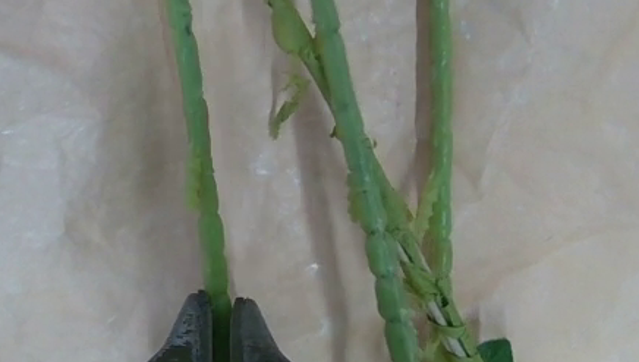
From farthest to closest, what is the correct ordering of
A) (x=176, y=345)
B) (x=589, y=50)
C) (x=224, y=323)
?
(x=589, y=50)
(x=224, y=323)
(x=176, y=345)

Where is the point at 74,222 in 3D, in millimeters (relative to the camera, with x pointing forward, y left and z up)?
(142, 58, -9)

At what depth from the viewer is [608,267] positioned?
0.552 ft

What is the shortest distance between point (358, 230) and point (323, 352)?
33mm

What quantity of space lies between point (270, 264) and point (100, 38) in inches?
2.57

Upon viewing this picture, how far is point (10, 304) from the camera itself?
0.144 metres

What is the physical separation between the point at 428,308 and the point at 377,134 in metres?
0.045

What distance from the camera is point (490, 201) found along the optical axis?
0.521 ft

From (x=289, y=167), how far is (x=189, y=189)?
0.024 metres

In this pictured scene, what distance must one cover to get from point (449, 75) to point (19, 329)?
0.119 meters

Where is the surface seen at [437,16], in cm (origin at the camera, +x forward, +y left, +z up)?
(14.6, -2.5, 3.5)

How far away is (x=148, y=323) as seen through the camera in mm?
152

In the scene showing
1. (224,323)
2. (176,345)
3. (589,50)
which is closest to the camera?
(176,345)

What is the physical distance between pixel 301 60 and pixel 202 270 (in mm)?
54

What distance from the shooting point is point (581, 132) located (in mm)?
158

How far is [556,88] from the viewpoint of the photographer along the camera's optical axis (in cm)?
15.5

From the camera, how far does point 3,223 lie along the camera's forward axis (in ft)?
0.455

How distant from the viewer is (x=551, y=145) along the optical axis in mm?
158

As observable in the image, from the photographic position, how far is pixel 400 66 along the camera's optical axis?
148 mm

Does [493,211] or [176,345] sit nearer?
[176,345]

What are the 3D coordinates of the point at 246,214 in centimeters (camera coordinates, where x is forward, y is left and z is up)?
(15.0, 1.8, -0.8)

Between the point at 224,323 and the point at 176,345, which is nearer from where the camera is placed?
the point at 176,345

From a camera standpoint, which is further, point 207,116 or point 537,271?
point 537,271
